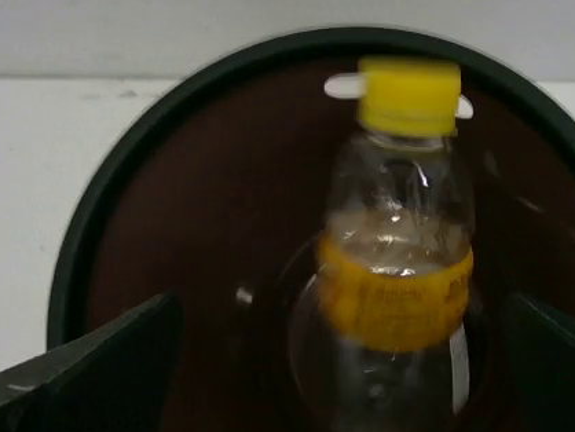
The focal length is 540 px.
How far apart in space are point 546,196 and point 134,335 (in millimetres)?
148

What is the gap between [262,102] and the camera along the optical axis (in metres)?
0.225

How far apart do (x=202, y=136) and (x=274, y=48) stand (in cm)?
4.5

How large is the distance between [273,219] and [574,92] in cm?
30.0

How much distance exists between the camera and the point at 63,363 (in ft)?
0.328

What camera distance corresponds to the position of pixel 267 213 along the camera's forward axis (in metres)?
0.262

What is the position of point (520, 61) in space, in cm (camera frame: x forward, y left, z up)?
(40.3, -18.0, 12.0)

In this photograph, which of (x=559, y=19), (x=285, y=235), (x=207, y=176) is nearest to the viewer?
(x=207, y=176)

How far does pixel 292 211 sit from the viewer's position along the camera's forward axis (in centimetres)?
27.0

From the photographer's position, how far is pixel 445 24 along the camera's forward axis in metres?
0.377

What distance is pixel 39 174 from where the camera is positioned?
52.1 cm

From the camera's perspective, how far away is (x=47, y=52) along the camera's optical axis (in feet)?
1.645

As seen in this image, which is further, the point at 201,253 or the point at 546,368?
the point at 201,253

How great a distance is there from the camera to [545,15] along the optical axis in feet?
1.152

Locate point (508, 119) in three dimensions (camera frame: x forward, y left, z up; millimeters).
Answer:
(188, -80, 35)

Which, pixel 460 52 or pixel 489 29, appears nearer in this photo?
pixel 460 52

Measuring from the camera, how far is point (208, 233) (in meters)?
0.242

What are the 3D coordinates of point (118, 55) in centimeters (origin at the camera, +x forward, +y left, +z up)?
(48.8, 14.5, 13.9)

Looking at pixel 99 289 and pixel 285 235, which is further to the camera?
pixel 285 235

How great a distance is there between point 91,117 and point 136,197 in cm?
34.6

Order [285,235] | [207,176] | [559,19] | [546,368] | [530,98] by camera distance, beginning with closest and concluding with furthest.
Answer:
[546,368]
[530,98]
[207,176]
[285,235]
[559,19]

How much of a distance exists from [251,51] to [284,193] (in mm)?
72

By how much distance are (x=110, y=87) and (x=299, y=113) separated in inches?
13.81
